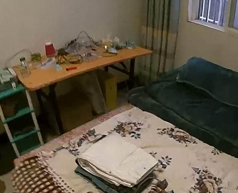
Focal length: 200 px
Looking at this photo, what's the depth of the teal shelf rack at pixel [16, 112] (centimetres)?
Maybe 132.2 centimetres.
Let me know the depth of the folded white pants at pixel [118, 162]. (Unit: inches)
Roughly 29.5 inches from the viewpoint.
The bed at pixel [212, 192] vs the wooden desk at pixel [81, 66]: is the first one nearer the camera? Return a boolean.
true
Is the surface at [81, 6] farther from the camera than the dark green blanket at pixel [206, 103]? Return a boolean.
true
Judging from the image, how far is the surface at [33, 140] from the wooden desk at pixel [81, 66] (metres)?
About 0.713 metres.
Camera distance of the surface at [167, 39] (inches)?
The surface at [167, 39] sits about 84.6 inches away.
